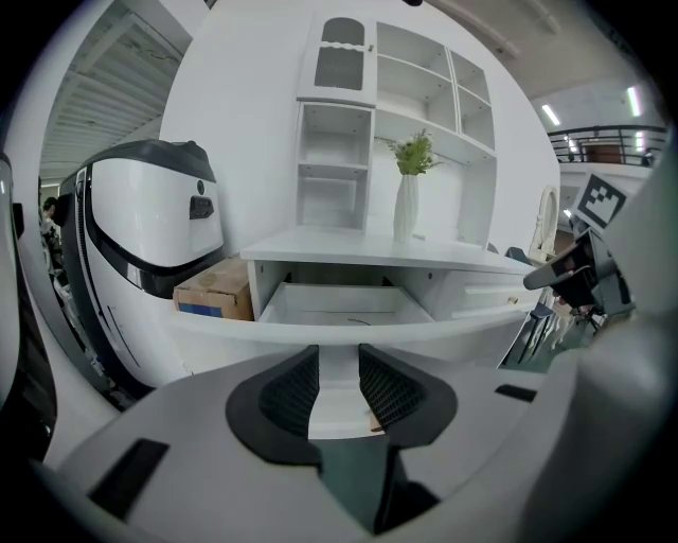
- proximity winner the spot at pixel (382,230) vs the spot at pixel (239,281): spot at pixel (239,281)
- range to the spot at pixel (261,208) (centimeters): 77.4
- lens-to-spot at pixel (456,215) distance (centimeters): 84.5
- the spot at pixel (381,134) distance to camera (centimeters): 63.8
